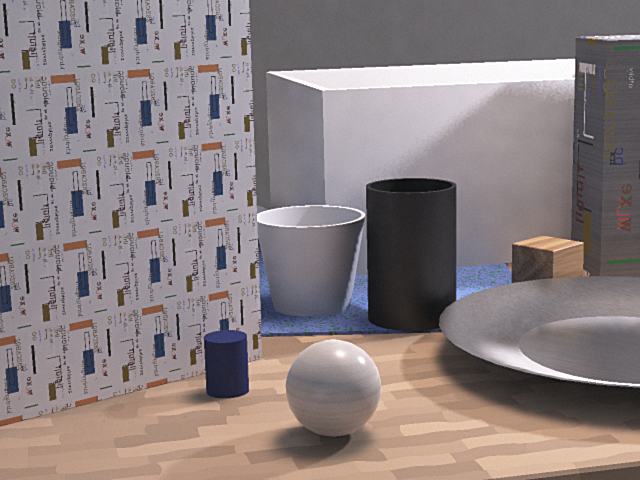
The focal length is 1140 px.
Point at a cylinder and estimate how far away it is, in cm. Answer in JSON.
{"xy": [226, 364], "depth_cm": 73.7}
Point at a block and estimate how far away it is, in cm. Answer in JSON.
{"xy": [546, 259], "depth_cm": 93.8}
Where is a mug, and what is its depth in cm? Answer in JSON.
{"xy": [411, 252], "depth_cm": 85.5}
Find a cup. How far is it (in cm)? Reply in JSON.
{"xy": [310, 257], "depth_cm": 89.3}
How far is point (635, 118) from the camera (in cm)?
97.7
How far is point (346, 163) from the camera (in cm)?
101.6
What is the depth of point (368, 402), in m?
0.655
